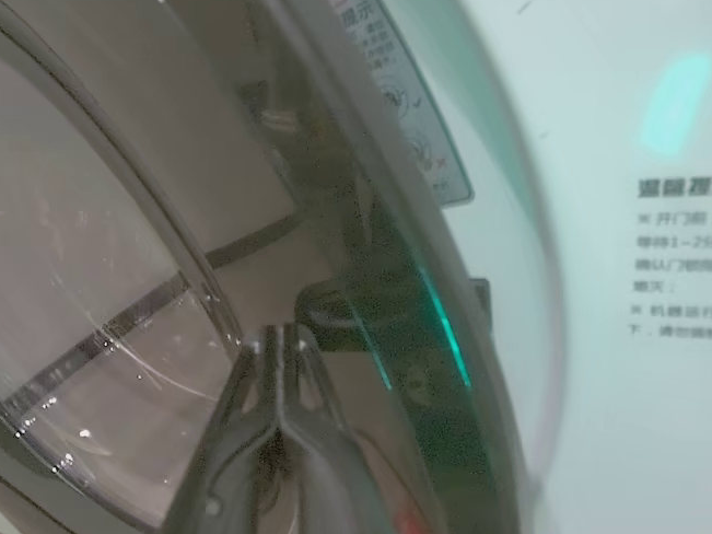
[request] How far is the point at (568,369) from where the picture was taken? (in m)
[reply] 0.184 m
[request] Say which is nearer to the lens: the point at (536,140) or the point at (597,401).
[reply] the point at (536,140)
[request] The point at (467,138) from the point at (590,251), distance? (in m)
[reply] 0.050 m
